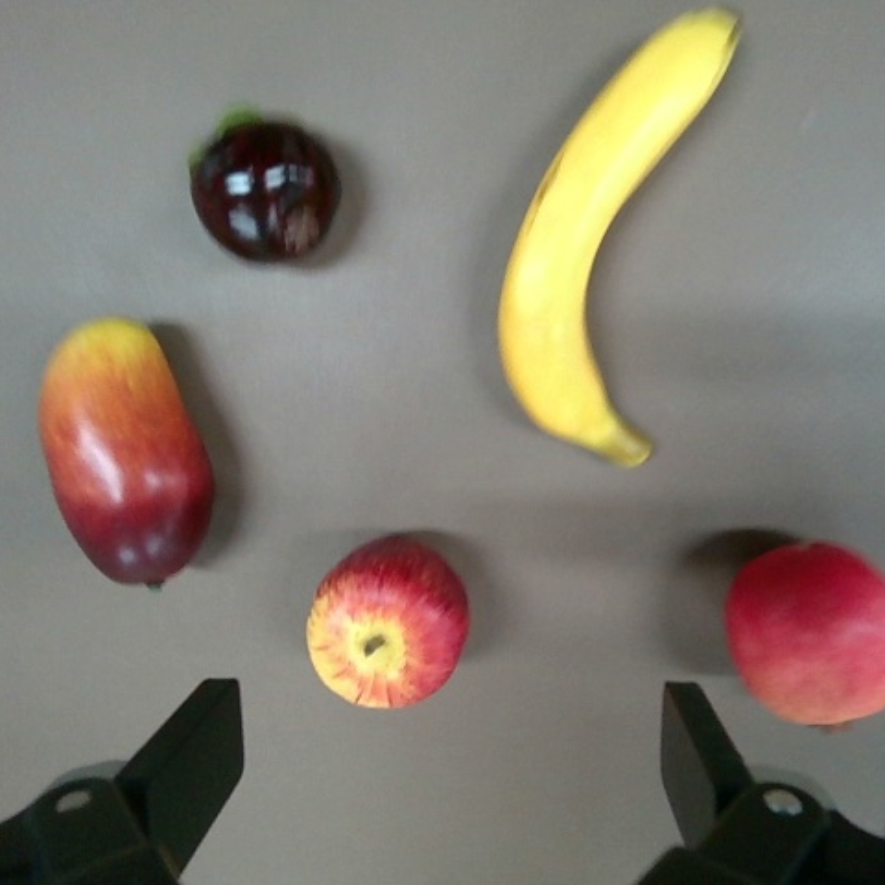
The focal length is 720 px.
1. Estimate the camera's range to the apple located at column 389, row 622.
30.0 centimetres
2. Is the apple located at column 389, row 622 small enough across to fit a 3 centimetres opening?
no
